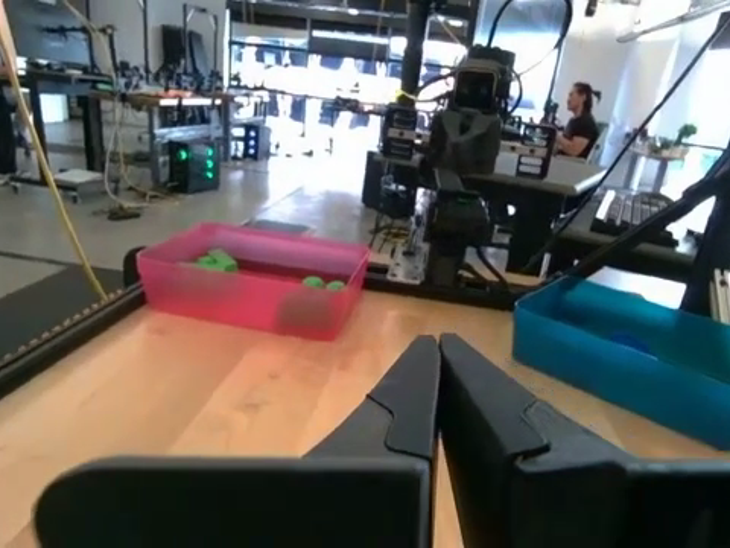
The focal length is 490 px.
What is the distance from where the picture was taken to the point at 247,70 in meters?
4.637

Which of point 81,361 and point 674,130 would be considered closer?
point 81,361

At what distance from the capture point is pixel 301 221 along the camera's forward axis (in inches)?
158.19

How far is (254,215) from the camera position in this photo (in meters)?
4.125

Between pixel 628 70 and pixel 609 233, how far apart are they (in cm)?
409.9

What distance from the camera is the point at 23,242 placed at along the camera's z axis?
312.6 centimetres

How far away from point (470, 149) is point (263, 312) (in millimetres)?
290

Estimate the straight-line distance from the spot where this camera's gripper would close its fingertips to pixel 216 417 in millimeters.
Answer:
362

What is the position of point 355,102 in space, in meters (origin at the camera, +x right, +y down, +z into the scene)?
(-0.084, -1.540, 4.452)

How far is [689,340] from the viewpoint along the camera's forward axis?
0.580 metres

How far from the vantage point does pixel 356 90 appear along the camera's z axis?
178.80 inches

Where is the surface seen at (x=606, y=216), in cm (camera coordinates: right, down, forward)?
(48.6, -11.5, 96.9)

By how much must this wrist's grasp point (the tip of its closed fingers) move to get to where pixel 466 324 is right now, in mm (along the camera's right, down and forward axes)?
(119, 47, 539)

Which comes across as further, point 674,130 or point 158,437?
point 674,130

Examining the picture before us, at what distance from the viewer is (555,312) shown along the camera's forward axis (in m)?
0.660

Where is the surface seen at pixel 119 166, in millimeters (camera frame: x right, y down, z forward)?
(-2242, -981, 4594)

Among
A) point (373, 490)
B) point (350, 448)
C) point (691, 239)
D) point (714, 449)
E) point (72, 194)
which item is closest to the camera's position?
point (373, 490)

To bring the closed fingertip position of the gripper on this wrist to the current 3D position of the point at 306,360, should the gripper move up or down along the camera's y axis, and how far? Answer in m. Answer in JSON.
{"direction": "down", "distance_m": 0.072}

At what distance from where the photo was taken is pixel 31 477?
0.343 metres

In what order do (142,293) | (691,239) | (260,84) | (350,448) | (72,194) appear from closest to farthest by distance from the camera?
(350,448) < (142,293) < (691,239) < (72,194) < (260,84)

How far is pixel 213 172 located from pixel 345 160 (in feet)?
4.213

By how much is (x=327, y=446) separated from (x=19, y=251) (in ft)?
11.716

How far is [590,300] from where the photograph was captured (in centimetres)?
66.4

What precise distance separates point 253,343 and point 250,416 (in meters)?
0.130

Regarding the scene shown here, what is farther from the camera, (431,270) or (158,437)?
(431,270)

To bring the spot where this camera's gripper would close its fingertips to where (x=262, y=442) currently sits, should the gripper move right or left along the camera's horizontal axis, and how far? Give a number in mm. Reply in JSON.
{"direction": "left", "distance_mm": 98}

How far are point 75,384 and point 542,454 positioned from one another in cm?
48.6
